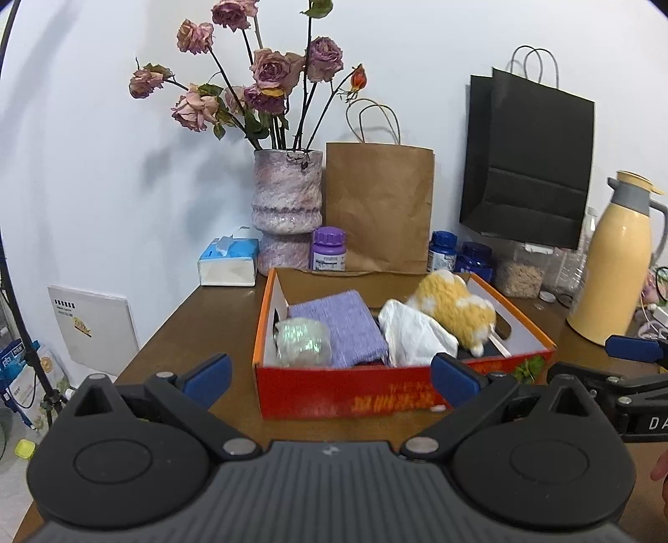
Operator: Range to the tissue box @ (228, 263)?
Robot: 53.1 cm
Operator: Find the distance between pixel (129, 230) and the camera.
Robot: 68.8 cm
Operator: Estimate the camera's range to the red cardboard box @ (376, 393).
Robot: 27.1 cm
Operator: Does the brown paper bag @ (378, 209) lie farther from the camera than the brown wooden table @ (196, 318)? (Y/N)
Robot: Y
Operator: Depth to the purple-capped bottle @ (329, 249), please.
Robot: 54.7 cm
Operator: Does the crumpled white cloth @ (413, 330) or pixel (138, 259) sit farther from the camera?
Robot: pixel (138, 259)
